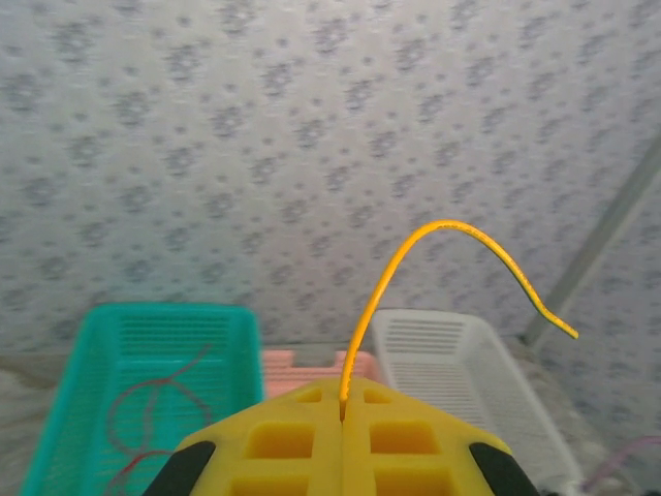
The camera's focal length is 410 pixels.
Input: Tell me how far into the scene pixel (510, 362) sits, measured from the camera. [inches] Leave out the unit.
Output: 29.9
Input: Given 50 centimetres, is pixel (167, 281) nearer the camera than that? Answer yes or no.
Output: no
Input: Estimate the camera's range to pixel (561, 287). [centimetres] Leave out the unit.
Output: 93.6
